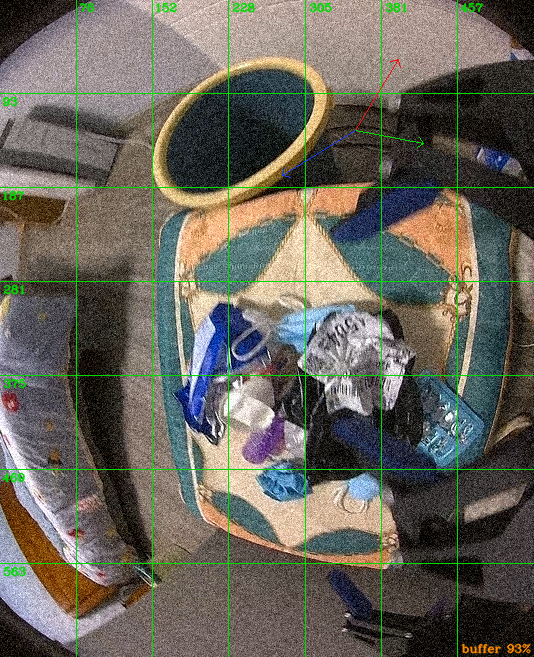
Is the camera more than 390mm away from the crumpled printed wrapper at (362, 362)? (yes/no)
no

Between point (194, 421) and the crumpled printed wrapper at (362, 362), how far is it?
206mm

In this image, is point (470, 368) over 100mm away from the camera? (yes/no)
yes

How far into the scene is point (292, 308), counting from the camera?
252mm

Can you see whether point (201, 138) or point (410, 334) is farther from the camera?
point (201, 138)

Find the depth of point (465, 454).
183mm

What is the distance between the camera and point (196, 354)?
247mm

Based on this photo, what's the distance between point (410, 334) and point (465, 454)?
151mm

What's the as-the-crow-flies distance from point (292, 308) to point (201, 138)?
331mm

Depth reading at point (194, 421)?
273mm

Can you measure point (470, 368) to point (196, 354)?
268mm

